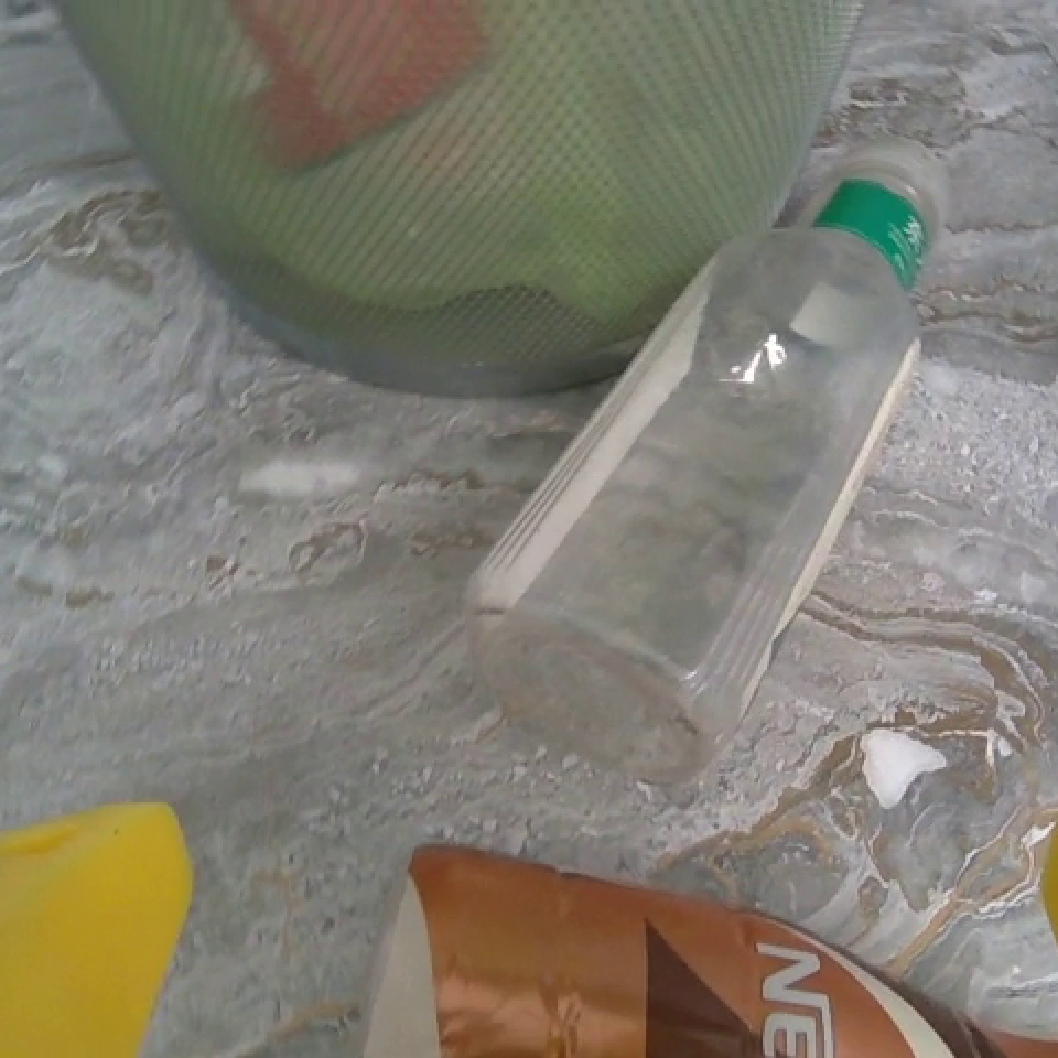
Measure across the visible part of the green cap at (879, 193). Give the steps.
Physical size: about 3.6 cm
Endpoints: (838, 167), (938, 232)
Size in pixels = sqrt((938 - 838)^2 + (232 - 167)^2) = 119 px
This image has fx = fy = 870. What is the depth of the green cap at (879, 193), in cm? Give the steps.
Distance from the camera = focal length * physical size / size in pixels = 870 * 3.6 / 119 = 26.3 cm
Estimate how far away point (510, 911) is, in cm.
14.3
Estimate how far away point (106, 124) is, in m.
0.31
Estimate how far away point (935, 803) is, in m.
0.21
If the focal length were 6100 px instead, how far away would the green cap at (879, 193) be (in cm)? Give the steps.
Distance from the camera = focal length * physical size / size in pixels = 6100 * 3.6 / 119 = 184.5 cm
